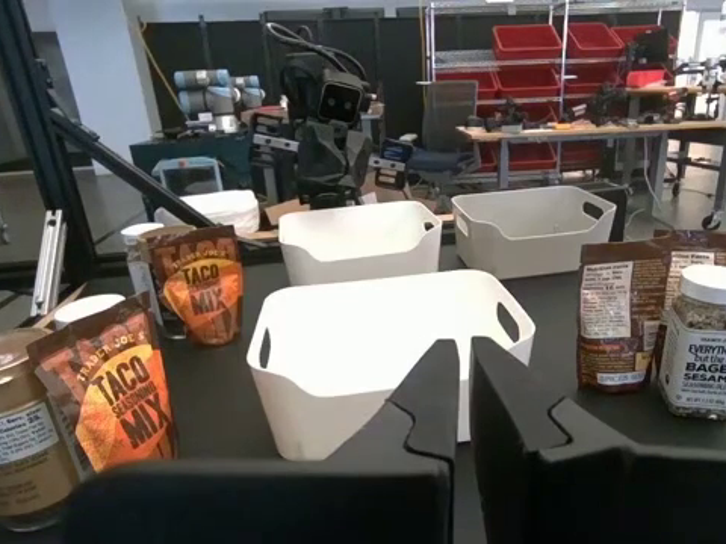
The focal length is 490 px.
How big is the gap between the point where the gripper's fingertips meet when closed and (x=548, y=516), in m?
0.055

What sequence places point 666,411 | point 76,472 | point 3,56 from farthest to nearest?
point 3,56
point 666,411
point 76,472

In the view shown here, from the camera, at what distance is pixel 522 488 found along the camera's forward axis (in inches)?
2.47

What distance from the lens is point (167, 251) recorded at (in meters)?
0.480

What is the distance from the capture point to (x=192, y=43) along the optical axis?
3637mm

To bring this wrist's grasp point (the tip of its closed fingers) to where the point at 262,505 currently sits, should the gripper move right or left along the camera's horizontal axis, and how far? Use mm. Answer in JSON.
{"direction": "left", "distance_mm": 28}

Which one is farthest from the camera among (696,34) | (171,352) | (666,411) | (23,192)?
(23,192)

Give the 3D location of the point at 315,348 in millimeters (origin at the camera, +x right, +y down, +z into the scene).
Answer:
(-40, 66, 427)

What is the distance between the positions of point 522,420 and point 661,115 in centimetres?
394.8

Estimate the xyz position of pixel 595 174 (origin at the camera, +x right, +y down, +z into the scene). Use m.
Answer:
(1.852, -0.778, 3.751)

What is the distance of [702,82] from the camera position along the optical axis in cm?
312.7

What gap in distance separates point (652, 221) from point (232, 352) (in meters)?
3.592

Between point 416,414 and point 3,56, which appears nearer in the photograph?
point 416,414

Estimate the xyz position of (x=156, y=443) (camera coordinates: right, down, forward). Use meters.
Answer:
(-0.134, 0.112, 0.332)

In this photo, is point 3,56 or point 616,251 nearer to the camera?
point 616,251

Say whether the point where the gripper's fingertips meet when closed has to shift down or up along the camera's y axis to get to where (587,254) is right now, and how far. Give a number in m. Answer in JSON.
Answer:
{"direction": "up", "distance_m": 0.032}

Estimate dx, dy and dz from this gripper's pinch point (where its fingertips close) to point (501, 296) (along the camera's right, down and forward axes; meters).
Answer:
(0.092, 0.001, 0.282)

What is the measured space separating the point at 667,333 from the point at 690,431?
0.235 ft

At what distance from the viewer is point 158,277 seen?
1.593 ft

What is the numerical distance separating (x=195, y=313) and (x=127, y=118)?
3953 mm

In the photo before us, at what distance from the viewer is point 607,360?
37.2cm

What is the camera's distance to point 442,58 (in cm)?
355.8

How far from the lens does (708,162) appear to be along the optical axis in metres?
3.240

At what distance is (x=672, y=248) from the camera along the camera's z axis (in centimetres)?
36.1

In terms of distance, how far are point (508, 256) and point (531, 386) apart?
1.771 ft

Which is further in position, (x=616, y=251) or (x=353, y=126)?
(x=353, y=126)
